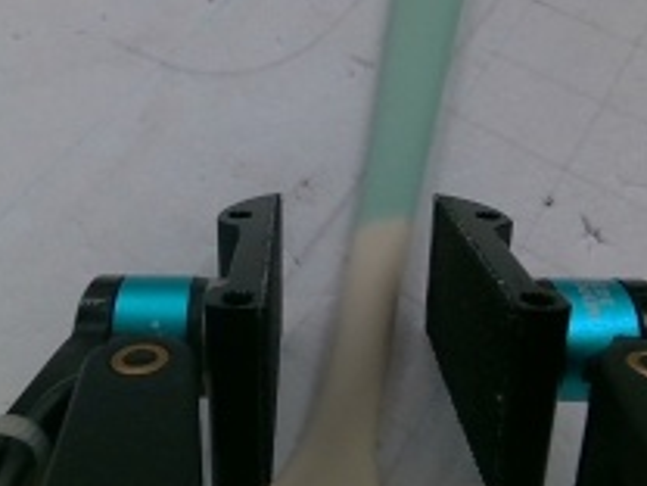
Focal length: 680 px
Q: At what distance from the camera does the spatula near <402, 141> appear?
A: 128 mm
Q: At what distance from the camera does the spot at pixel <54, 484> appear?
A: 53 mm
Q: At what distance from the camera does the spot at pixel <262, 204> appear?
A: 96 mm
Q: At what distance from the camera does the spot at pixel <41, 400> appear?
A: 72 mm
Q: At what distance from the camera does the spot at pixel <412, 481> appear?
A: 102 mm
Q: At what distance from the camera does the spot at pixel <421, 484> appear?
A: 101 mm
